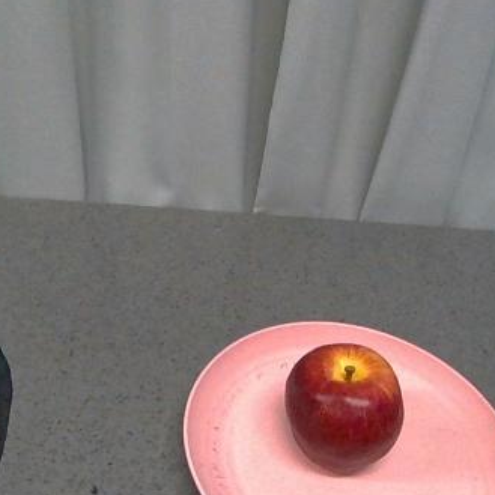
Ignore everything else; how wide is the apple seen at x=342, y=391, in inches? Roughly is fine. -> The apple seen at x=342, y=391: about 3 inches.
